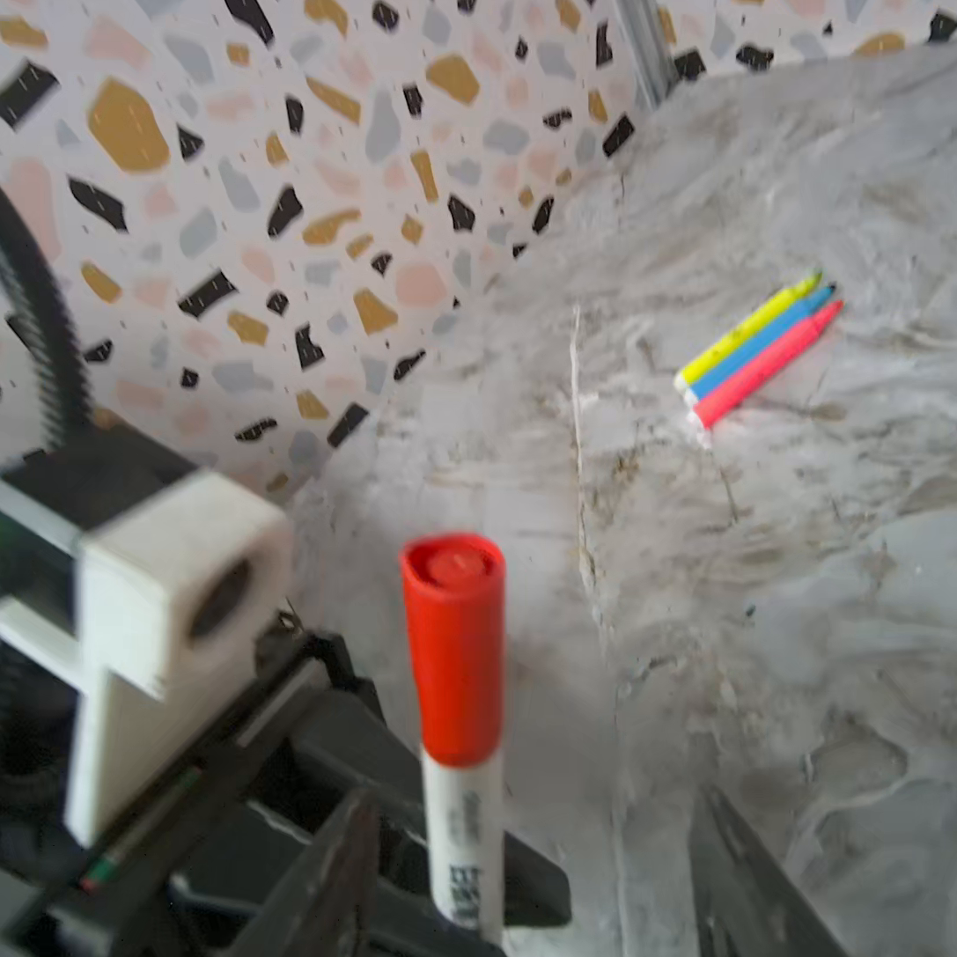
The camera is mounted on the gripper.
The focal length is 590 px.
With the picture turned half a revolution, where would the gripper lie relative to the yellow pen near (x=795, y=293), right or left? right
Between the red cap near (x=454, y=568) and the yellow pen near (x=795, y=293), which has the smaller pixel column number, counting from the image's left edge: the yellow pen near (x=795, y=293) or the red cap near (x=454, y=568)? the red cap
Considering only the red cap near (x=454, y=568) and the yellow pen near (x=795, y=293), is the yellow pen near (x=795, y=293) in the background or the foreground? the background
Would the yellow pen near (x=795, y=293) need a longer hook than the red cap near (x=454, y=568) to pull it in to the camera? yes
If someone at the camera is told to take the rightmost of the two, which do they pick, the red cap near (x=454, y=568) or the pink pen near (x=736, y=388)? the pink pen
